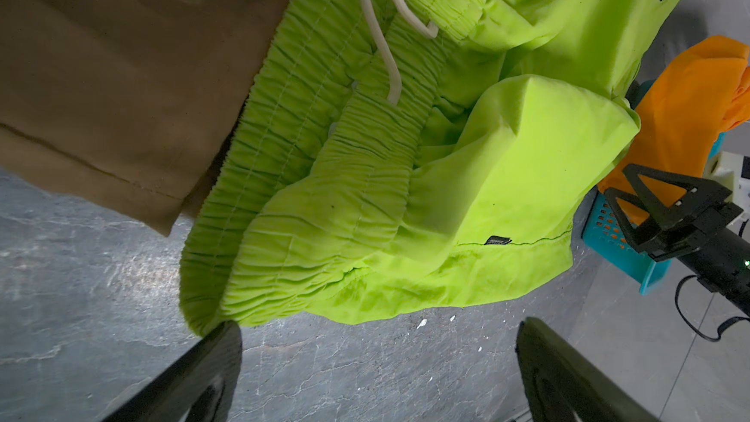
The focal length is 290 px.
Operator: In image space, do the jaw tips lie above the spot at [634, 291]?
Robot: No.
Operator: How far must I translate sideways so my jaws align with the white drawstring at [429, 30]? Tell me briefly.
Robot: Approximately 1.1 in to the right.
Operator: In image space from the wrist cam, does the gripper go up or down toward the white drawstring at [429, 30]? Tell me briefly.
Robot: Nudge it up.
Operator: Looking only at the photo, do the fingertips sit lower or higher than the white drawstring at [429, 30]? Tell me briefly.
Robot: The fingertips are lower in the photo.
